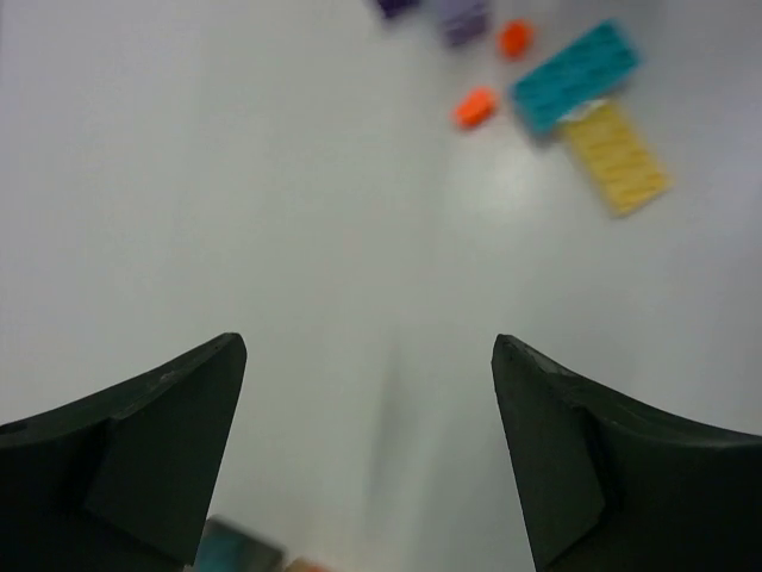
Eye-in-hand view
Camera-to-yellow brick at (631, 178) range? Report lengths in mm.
261

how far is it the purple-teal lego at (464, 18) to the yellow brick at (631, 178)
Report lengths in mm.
132

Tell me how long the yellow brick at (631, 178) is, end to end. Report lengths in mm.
59

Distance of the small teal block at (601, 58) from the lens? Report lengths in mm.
248

